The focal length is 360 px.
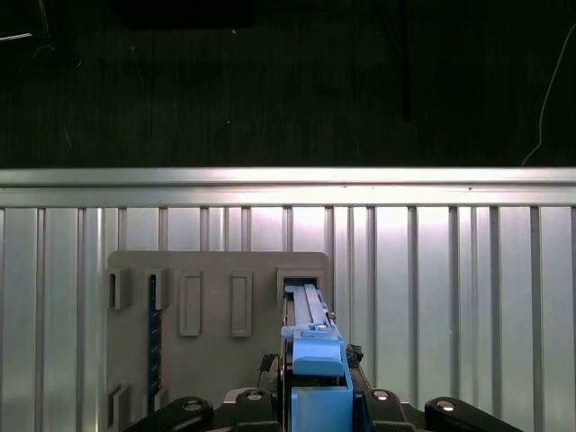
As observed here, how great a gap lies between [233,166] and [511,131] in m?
0.906

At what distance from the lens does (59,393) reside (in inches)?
13.12

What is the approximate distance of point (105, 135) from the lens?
3.720 feet

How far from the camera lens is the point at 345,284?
0.337 m

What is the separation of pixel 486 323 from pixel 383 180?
0.168m

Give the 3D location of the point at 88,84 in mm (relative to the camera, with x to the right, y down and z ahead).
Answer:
(-639, -442, 1139)

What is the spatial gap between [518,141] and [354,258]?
1102 millimetres

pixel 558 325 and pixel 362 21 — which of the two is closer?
pixel 558 325

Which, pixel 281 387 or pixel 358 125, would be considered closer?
pixel 281 387

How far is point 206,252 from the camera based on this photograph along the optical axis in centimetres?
33.0

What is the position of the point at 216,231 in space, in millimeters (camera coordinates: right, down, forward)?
(-66, 10, 338)

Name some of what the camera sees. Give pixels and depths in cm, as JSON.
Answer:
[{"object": "bench", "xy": [450, 288], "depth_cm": 33.8}]

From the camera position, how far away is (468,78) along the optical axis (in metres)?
1.152

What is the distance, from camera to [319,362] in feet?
0.412

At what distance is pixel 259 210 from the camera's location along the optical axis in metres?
0.340

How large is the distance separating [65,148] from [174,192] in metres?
1.019

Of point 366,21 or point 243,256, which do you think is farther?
point 366,21

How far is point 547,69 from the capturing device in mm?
1162
